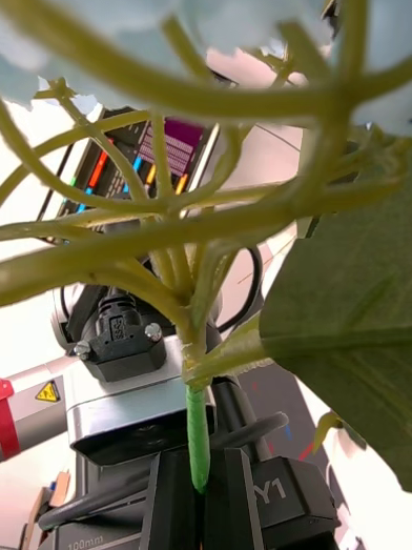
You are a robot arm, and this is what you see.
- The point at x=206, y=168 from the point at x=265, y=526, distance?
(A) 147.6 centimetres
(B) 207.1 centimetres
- B
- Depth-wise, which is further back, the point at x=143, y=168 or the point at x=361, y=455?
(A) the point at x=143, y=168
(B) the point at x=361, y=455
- A
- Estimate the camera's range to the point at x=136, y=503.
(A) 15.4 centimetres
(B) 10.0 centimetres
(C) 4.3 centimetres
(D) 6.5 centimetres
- A
